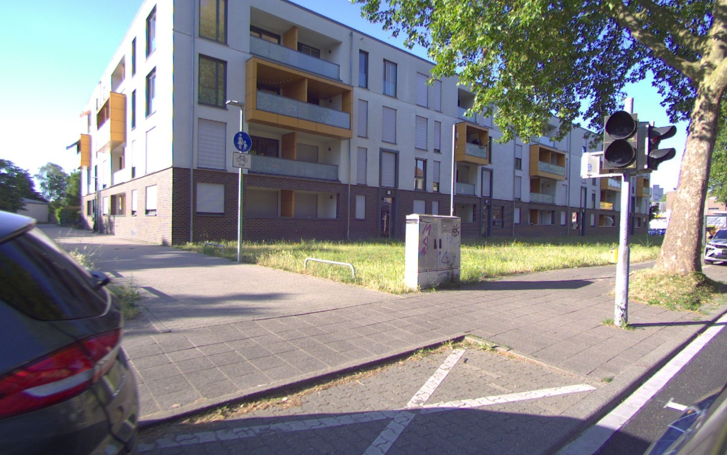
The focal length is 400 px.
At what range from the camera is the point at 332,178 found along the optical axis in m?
23.9

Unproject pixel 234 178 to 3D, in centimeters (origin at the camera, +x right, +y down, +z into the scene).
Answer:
(-643, -233, 1982)

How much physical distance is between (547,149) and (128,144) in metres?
37.6

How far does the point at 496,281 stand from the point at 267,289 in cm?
513

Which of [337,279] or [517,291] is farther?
[337,279]

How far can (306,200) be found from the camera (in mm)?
24788

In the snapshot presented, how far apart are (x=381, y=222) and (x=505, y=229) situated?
45.4ft

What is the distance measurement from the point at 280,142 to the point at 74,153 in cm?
3015

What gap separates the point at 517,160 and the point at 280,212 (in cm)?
2430

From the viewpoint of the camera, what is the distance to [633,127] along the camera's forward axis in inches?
222

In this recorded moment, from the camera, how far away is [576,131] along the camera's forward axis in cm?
4619

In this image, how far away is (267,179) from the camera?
826 inches

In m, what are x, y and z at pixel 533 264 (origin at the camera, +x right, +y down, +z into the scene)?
(4.97, 1.03, 11.76)

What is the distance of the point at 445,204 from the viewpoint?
3080cm

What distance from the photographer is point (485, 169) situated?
3441 cm

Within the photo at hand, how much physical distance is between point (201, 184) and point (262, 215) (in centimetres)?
458

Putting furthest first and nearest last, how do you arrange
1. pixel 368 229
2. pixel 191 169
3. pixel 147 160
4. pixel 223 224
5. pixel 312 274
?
pixel 368 229 > pixel 147 160 > pixel 223 224 > pixel 191 169 > pixel 312 274

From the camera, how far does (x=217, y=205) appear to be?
1938cm

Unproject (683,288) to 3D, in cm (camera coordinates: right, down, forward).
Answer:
(662, 121, 834)

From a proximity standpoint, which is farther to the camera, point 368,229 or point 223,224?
point 368,229

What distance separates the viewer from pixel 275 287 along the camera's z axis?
24.7 ft

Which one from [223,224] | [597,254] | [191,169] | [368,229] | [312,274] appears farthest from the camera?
[368,229]

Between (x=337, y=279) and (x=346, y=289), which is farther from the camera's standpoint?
(x=337, y=279)
